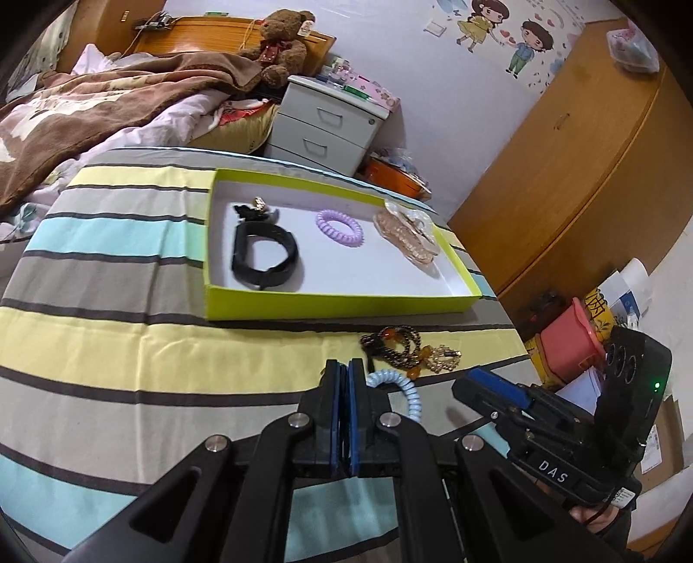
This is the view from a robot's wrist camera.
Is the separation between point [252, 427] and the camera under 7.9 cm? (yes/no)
No
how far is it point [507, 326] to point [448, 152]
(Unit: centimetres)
125.9 cm
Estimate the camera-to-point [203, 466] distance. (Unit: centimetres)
5.2 cm
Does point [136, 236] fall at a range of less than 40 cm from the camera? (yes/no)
Yes
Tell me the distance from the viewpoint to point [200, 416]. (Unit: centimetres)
11.9 cm
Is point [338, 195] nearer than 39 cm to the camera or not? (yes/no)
Yes
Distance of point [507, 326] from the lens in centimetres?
33.0 cm
